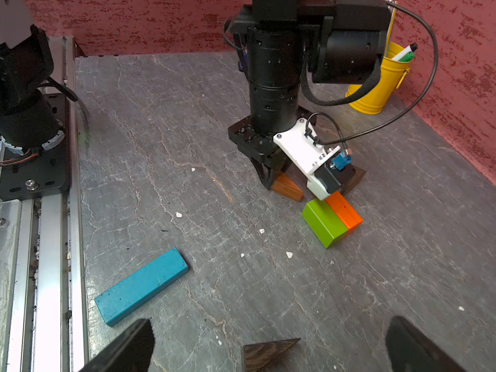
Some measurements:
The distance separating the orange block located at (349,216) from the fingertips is 277 millimeters.
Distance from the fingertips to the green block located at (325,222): 252 millimeters.
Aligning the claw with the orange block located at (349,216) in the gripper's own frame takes 114 millimeters to the right and 90 millimeters down.
